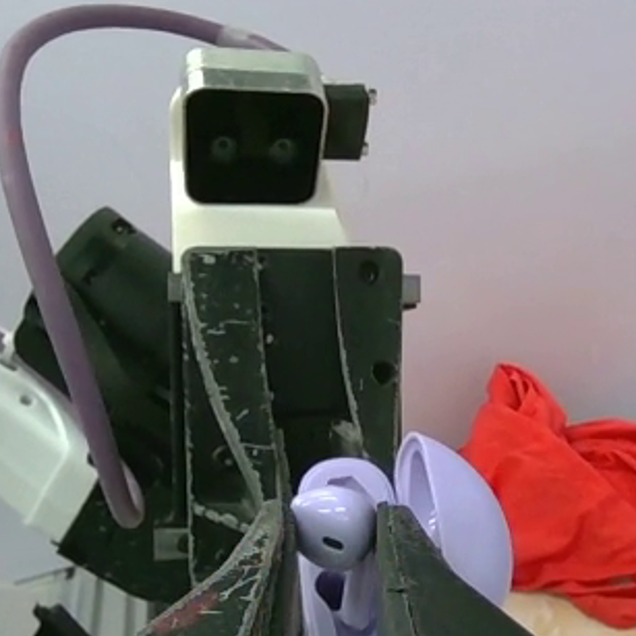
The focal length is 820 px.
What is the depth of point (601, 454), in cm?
69.3
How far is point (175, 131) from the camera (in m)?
0.248
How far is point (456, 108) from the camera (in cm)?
68.7
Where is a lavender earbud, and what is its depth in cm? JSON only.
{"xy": [334, 516], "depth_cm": 13.9}
